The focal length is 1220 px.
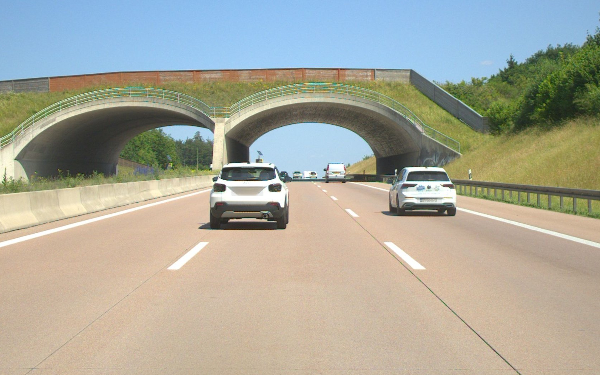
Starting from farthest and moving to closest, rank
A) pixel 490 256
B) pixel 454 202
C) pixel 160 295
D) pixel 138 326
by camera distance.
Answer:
pixel 454 202 → pixel 490 256 → pixel 160 295 → pixel 138 326

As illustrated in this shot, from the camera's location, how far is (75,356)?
948cm

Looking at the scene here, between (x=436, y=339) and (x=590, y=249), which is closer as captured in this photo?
(x=436, y=339)

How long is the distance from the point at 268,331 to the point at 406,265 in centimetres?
723

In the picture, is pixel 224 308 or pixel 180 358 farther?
pixel 224 308

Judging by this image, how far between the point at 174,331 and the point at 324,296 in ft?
10.2

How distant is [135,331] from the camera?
35.6 ft

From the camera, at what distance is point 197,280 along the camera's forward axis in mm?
15376

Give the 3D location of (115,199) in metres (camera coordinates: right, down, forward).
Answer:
(-6.15, 0.41, 40.89)

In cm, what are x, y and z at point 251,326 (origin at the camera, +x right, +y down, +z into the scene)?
(-45, 126, 1121)

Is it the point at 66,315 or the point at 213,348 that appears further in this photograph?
the point at 66,315

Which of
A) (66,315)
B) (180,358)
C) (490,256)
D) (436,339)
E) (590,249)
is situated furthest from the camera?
(590,249)

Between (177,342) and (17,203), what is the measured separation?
59.5ft

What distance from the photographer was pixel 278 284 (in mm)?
14973

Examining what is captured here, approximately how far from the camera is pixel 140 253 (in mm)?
19822

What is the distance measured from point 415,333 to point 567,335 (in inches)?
52.8

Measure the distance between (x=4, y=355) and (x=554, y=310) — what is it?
5.72m

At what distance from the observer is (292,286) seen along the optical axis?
14.7 meters

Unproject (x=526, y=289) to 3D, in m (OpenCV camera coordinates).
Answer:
(2.69, 1.20, 14.48)

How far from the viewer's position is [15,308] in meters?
12.4

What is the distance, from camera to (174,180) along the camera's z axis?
195ft

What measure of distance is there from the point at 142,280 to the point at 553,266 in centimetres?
616

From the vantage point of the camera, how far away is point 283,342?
10.2 meters
